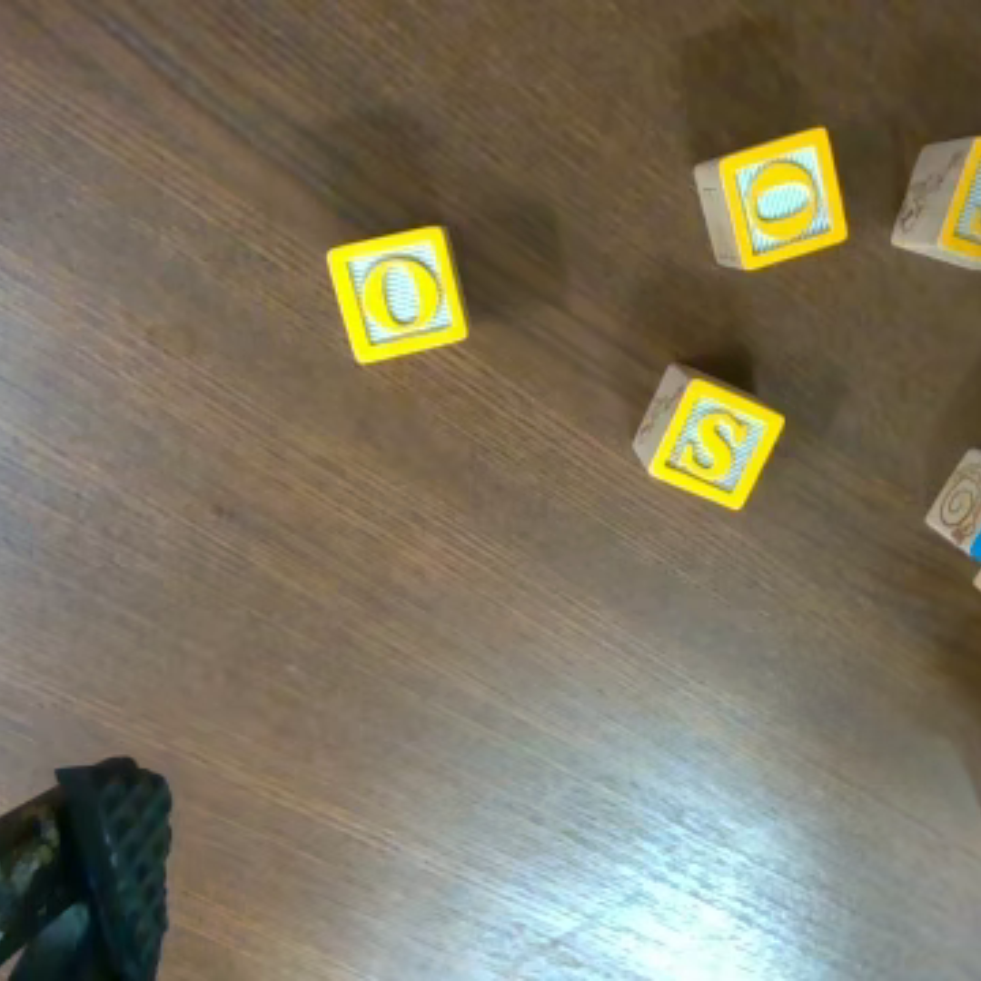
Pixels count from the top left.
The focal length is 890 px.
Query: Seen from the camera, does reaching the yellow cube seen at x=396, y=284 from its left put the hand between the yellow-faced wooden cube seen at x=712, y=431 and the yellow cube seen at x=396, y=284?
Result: no
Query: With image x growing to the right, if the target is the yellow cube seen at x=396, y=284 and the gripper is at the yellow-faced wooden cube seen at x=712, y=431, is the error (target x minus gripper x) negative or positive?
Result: negative
